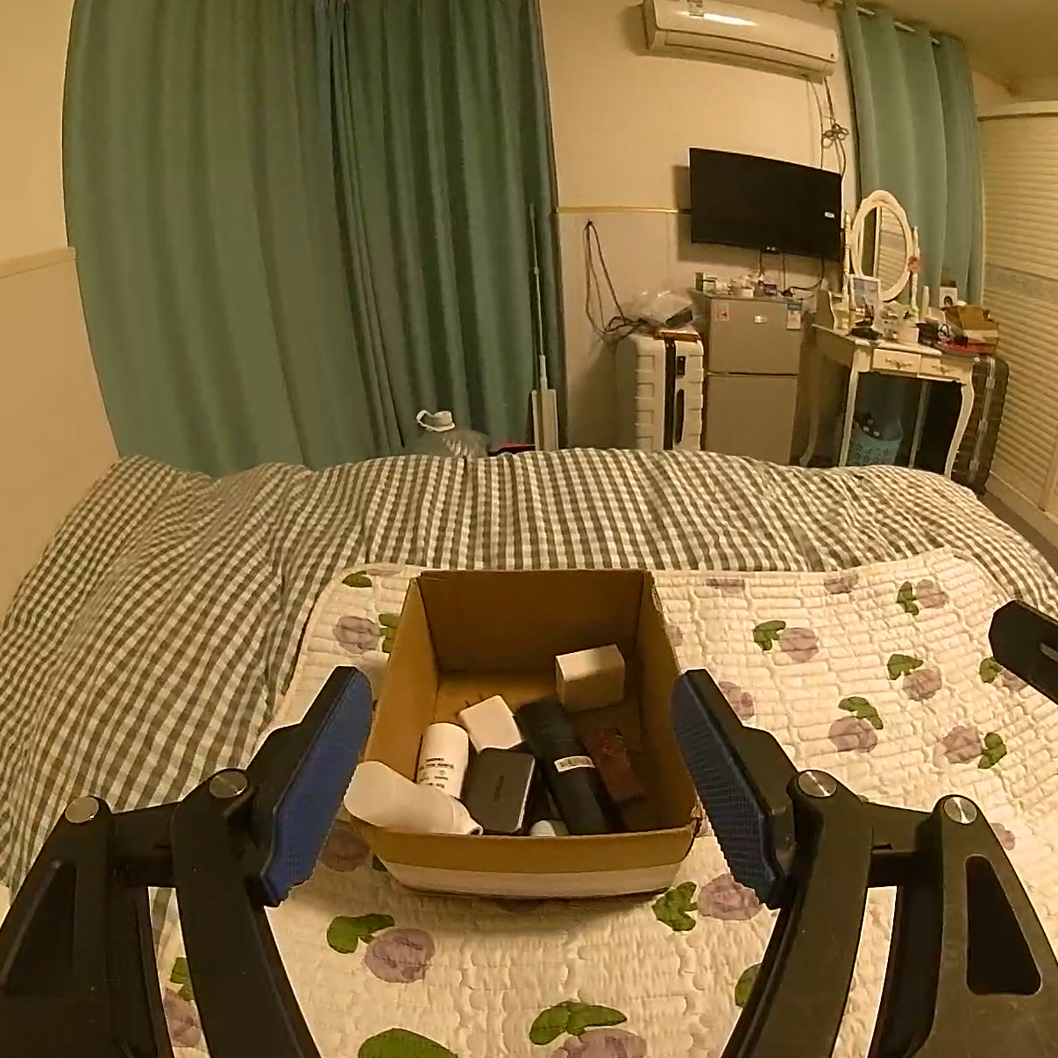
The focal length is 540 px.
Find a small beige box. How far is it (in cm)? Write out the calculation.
Pixel: (590, 675)
Edges: (556, 685), (625, 673)
Span in the image = √((625 - 556)² + (685 - 673)²) = 70 px
Physical span ≈ 5.5 cm
Depth = focal length · physical span / span in the image = 540 · 5.5 / 70 = 42.4 cm
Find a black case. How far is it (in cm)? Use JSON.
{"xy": [500, 789], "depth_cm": 32.9}
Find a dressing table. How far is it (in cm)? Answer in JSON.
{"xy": [899, 359], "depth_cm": 169.2}
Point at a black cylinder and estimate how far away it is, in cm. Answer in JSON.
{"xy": [568, 767], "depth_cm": 34.4}
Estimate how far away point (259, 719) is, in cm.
38.8
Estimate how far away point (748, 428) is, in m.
2.001
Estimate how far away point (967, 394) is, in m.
1.723
